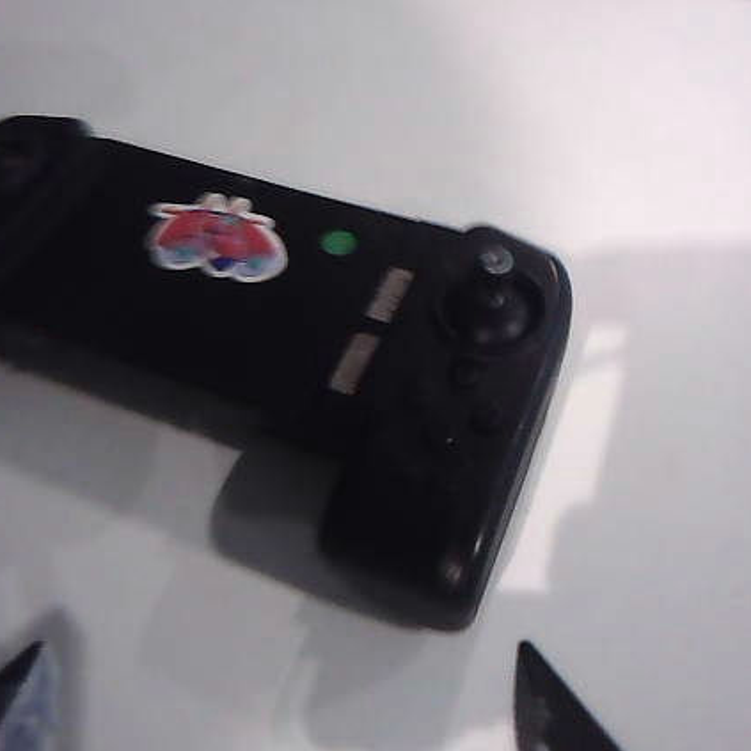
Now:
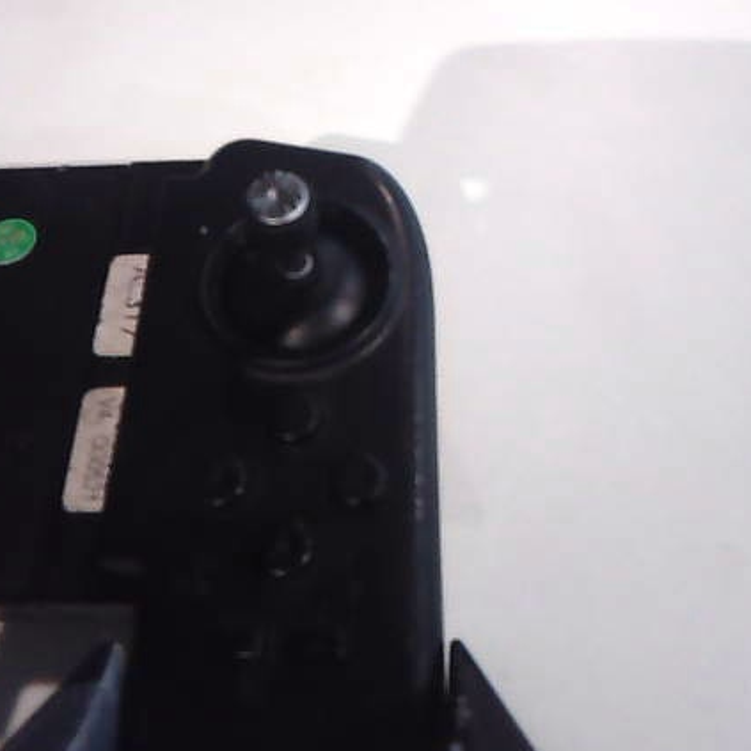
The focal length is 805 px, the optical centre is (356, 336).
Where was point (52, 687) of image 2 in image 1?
[273, 488]
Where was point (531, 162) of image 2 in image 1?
[581, 235]
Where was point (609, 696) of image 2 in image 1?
[597, 523]
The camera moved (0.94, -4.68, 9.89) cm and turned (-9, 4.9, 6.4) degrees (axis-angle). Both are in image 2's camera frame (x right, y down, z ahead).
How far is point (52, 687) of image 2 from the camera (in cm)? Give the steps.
Match in image 1: (273, 488)
Lens distortion: small
With the camera's turn undone = (273, 488) rotated by (9, -4.9, -6.4) degrees = (215, 373)
Parallax in y = 373 - 687 = -314 px
Pixels from centre = 373 - 336 = 37 px
Depth = (focal length · move down - pixels from centre · move ahead) / parallax = (805 · (-4.68) - 37 · 9.89) / (-314) = (-3767.4 - 365.93) / (-314) = -4133.33 / (-314) = 13.2 cm
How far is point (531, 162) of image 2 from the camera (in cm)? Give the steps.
Match in image 1: (581, 235)
Lens distortion: small
With the camera's turn undone = (581, 235) rotated by (9, -4.9, -6.4) degrees = (495, 85)
Parallax in y = 85 - 162 = -77 px
Pixels from centre = 85 - 336 = -251 px
Depth = (focal length · move down - pixels from centre · move ahead) / parallax = (805 · (-4.68) - (-251) · 9.89) / (-77) = (-3767.4 - (-2482.39)) / (-77) = -1285.01 / (-77) = 16.7 cm
